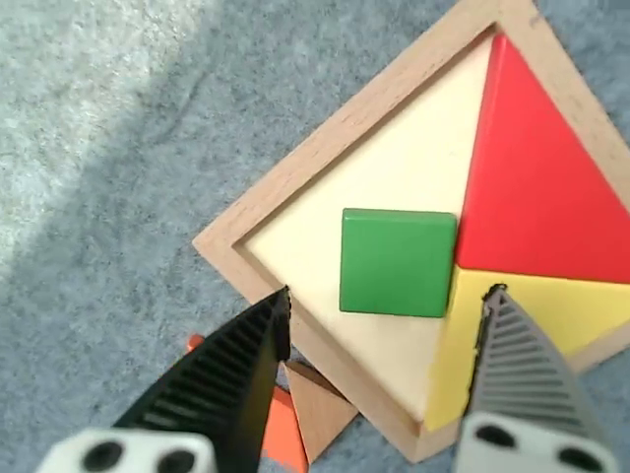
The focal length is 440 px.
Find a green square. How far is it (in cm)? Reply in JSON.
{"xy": [396, 261], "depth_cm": 14.3}
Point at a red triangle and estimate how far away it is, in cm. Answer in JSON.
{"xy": [536, 188], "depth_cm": 13.2}
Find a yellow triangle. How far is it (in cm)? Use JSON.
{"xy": [567, 309], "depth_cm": 14.5}
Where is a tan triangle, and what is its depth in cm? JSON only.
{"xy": [321, 415], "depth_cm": 16.9}
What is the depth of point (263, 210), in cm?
14.2
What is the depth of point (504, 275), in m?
0.142
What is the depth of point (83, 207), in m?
0.158
